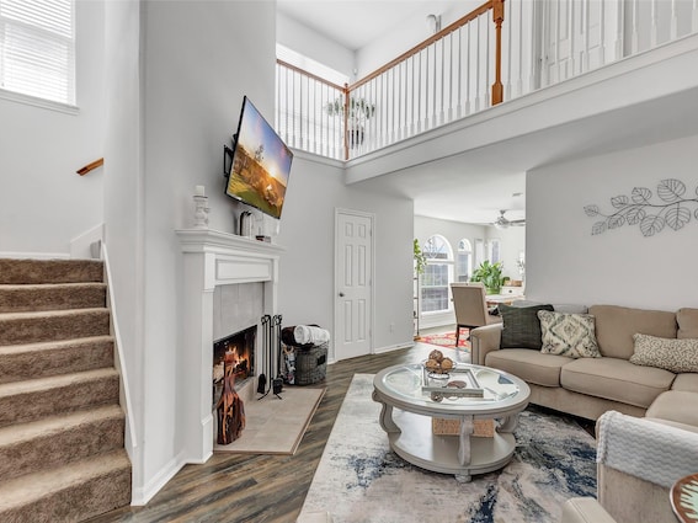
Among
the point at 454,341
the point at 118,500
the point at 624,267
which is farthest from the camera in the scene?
the point at 454,341

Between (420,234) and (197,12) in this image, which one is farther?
(420,234)

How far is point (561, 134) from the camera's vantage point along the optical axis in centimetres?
292

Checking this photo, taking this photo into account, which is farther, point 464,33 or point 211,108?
point 464,33

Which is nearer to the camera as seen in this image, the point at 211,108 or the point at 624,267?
the point at 211,108

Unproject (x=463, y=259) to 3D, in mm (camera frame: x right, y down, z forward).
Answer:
(2844, -62, 8699)

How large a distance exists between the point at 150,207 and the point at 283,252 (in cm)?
196

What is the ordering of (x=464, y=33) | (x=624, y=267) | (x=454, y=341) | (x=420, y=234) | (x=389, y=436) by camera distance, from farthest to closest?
(x=420, y=234) > (x=454, y=341) > (x=464, y=33) > (x=624, y=267) > (x=389, y=436)

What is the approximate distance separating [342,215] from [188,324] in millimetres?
2913

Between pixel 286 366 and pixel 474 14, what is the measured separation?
3.98 metres

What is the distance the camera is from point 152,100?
2110 millimetres

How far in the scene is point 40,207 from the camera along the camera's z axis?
137 inches

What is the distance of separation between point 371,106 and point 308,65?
169cm

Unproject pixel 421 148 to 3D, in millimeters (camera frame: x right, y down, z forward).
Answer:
(779, -1201, 3759)

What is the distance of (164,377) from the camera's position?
2.16 m

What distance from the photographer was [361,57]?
6.10 metres

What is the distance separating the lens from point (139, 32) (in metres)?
2.06

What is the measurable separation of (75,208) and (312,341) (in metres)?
2.69

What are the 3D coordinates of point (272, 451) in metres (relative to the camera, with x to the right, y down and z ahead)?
(-0.50, 1.25, 2.39)

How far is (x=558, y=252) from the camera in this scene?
3.84 meters

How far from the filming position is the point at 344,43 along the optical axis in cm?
594

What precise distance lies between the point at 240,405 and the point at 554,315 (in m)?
2.87

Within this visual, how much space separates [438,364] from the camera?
242 centimetres
